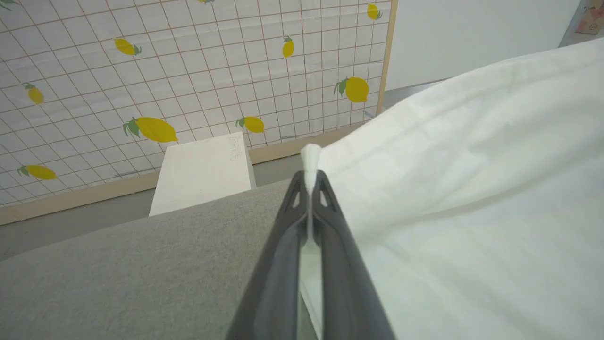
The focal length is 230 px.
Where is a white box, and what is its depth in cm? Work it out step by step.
Pixel: (203, 172)
Edges: (157, 182), (250, 160)
Apparent span = √((250 − 157)² + (182 − 160)²) = 96 px
Physical span ≈ 23.4 cm
Depth = focal length × physical span ÷ apparent span = 230 × 23.4 ÷ 96 = 56.1 cm
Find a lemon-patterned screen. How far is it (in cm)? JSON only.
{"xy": [189, 71], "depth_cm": 57.3}
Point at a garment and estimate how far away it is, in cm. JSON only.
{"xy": [472, 188], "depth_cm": 17.5}
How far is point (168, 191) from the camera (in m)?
0.554
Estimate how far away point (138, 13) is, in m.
0.475
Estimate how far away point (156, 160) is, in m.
0.701
